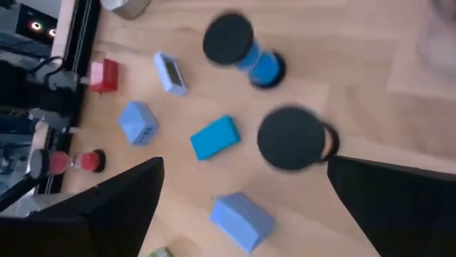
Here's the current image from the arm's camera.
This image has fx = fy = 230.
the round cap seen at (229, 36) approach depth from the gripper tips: 10.6 cm
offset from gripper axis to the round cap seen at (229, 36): left 0.9 cm / up 5.9 cm
